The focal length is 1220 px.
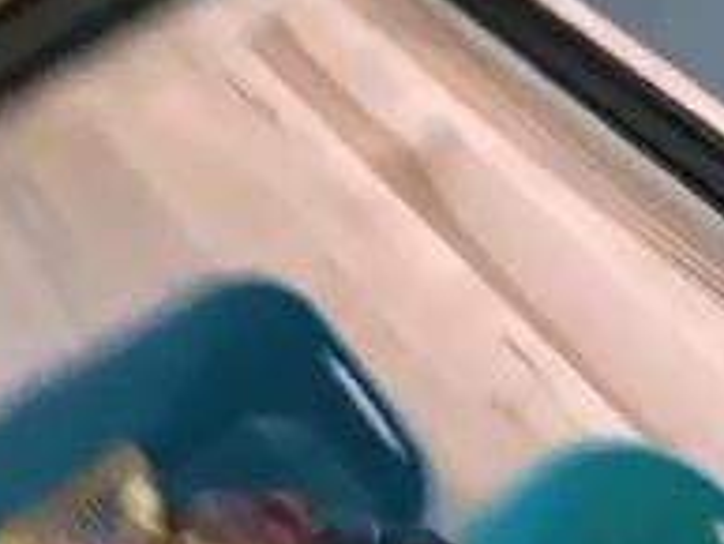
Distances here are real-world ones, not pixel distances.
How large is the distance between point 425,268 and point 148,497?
0.540ft

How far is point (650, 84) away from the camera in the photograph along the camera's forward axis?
0.582m

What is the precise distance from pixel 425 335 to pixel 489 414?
5.0cm

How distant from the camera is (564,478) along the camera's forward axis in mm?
392

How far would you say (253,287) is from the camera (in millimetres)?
454

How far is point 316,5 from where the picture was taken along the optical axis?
2.231 feet

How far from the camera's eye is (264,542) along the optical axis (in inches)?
17.95

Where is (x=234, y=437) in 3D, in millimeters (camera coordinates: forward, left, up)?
(495, 53, -68)

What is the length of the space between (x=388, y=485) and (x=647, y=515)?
0.100 m

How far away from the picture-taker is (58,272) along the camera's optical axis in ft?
1.951

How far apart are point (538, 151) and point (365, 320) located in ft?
0.392

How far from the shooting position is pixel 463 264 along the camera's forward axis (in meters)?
0.551

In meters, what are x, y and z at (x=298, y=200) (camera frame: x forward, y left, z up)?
(0.593, 0.032, 0.034)

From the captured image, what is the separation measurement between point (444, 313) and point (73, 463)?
0.570ft

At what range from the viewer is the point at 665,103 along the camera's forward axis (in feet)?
1.884

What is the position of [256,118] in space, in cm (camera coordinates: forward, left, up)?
(63.4, 5.5, 7.9)

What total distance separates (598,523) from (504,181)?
0.694 ft

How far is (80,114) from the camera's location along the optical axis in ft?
2.174
